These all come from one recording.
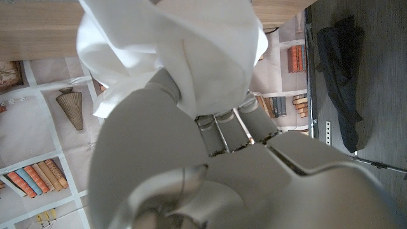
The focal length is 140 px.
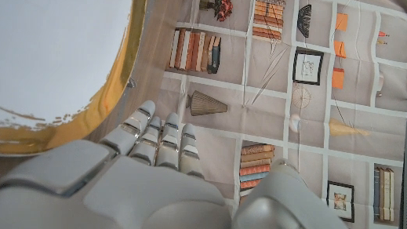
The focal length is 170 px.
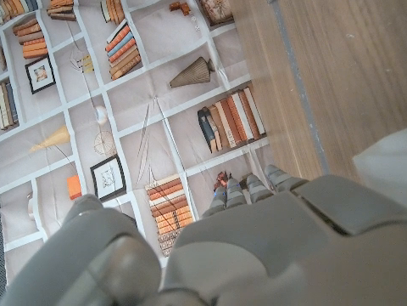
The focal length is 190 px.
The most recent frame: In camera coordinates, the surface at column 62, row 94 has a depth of 0.64 m.
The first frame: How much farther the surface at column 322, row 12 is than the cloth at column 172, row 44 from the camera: 1.42 m.
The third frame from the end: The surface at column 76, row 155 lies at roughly 0.50 m from the camera.
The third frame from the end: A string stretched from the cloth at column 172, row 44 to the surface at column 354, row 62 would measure 2.01 m.
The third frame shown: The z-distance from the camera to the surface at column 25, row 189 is 0.61 m.
